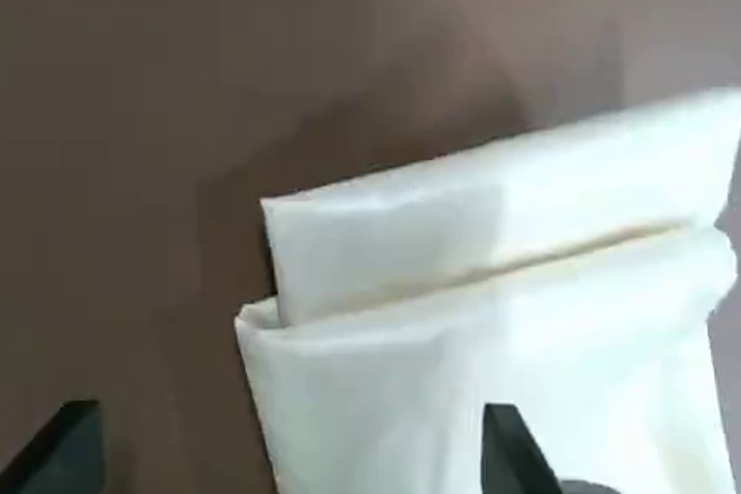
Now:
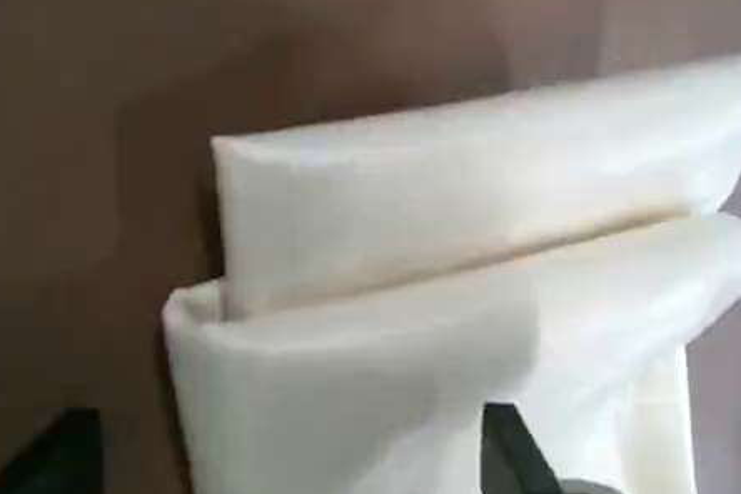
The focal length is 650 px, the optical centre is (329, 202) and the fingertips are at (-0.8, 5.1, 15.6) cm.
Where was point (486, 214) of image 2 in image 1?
[485, 239]
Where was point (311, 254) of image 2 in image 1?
[337, 277]
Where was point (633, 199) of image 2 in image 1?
[617, 220]
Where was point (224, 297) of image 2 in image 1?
[279, 310]
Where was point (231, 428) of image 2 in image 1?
[285, 402]
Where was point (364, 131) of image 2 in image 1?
[379, 182]
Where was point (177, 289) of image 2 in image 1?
[245, 305]
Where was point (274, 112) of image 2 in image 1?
[322, 170]
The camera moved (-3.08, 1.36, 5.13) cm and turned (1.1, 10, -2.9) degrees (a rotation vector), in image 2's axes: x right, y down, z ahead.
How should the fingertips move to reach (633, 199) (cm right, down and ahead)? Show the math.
Match in image 1: (617, 220)
Lens distortion: small
Without the rotation = (617, 220) rotated by (-1.1, -10, 2.9) degrees = (489, 242)
Parallax in x = 489 - 633 = -144 px
Pixels from centre = 489 - 329 = 160 px
Depth = (focal length · move right - pixels from centre · move ahead) / parallax = (650 · (-3.08) - 160 · 5.13) / (-144) = (-2002 - 820.8) / (-144) = -2822.8 / (-144) = 19.6 cm
Right of the camera = (x - centre x) · depth / focal length = (633 - 329) · 19.6 / 650 = 9.2 cm
Down from the camera = (y - centre y) · depth / focal length = (199 - 202) · 19.6 / 650 = -0.1 cm
Offset = (right, down, depth) - fingertips = (9.2, -0.1, 19.6) - (-0.8, 5.1, 15.6) = (10.0, -5.2, 4.0) cm
Between the fingers? no
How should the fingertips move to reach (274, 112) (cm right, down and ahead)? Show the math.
Match in image 1: (322, 170)
Lens distortion: small
Without the rotation = (322, 170) rotated by (-1.1, -10, 2.9) degrees = (209, 179)
Parallax in y = 179 - 112 = 67 px
Pixels from centre = 179 - 202 = -23 px
Depth = (focal length · move down - pixels from centre · move ahead) / parallax = (650 · 1.36 - (-23) · 5.13) / 67 = (884 - (-117.99)) / 67 = 1001.99 / 67 = 15.0 cm
Right of the camera = (x - centre x) · depth / focal length = (274 - 329) · 15.0 / 650 = -1.3 cm
Down from the camera = (y - centre y) · depth / focal length = (112 - 202) · 15.0 / 650 = -2.1 cm
Offset = (right, down, depth) - fingertips = (-1.3, -2.1, 15.0) - (-0.8, 5.1, 15.6) = (-0.5, -7.2, -0.6) cm
Between the fingers? no
